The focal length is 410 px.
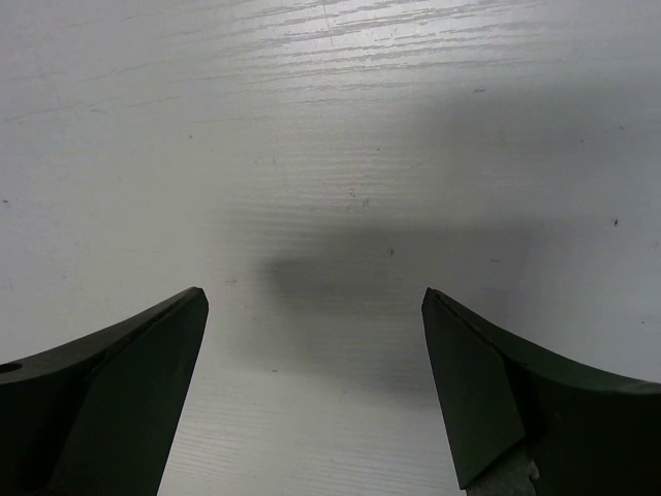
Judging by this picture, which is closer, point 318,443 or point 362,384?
point 362,384

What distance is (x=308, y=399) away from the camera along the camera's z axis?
0.692 feet

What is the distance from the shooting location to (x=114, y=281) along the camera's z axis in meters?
0.21

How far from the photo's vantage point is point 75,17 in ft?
0.53

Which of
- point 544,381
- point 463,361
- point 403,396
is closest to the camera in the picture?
point 544,381

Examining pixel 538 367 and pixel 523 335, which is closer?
pixel 538 367

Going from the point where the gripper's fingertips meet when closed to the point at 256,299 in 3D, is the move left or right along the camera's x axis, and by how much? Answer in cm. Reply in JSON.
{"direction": "left", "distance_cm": 2.9}

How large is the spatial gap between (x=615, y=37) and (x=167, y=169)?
0.565 feet

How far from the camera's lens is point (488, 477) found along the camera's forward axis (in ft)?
0.29

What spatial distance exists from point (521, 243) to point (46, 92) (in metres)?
0.21

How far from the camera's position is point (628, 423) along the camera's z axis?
0.161 feet

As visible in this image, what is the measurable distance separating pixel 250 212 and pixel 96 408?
109mm

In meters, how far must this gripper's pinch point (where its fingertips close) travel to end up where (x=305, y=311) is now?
0.04

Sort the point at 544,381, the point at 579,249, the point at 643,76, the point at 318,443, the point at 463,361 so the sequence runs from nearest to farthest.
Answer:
1. the point at 544,381
2. the point at 463,361
3. the point at 643,76
4. the point at 579,249
5. the point at 318,443

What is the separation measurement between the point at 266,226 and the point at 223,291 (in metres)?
0.04

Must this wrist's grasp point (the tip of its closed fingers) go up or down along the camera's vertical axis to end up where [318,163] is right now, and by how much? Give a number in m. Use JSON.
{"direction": "up", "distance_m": 0.053}

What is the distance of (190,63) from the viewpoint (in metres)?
0.16

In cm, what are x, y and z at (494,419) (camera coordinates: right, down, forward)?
(3.5, 3.6, 8.7)

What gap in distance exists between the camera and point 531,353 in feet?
0.28

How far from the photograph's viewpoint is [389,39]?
13.9 centimetres

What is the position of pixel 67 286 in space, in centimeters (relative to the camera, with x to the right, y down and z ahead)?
(-14.5, 1.8, 22.0)

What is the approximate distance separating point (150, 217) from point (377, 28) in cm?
12.9

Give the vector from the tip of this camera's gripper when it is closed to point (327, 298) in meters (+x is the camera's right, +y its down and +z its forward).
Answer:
(0.005, 0.003, 0.035)

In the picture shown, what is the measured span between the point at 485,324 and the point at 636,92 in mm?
94

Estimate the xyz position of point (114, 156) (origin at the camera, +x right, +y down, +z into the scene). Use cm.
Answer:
(-9.8, -4.4, 18.2)

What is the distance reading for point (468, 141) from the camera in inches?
5.73

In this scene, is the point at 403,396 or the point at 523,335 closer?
the point at 523,335
